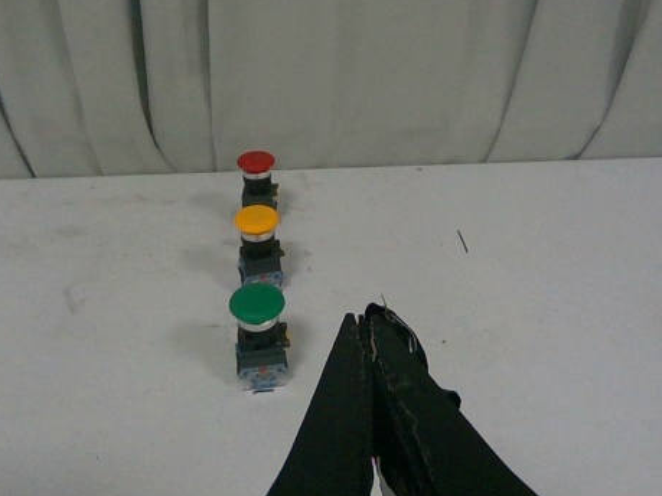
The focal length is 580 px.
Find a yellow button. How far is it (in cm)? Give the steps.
Pixel: (256, 218)
Edges: (235, 219), (277, 219)
Size in the image = 277 − 235 = 42 px
Real size ≈ 3.5 cm
Distance from the camera = focal length × real size / size in the image = 580 × 3.5 / 42 = 48.3 cm
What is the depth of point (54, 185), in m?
0.688
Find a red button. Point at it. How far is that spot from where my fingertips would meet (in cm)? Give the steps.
Where the fingertips would meet: pixel (339, 324), depth ≈ 10.0 cm
Red button: pixel (256, 160), depth ≈ 57.3 cm
Ahead = object depth − fingertip depth = 57.3 − 10.0 = 47.3 cm
Right of the fingertips ≈ -4.6 cm
Down from the fingertips ≈ -5.7 cm
Distance = √(ahead² + right² + down²) = √(47.3² + (-4.6)² + (-5.7)²) = 47.9 cm
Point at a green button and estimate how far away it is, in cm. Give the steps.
Pixel: (256, 303)
Edges: (233, 312), (282, 293)
Size in the image = √((282 − 233)² + (312 − 293)²) = 53 px
Real size ≈ 3.6 cm
Distance from the camera = focal length × real size / size in the image = 580 × 3.6 / 53 = 39.4 cm
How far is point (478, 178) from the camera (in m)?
0.675
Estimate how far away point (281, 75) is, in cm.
62.0
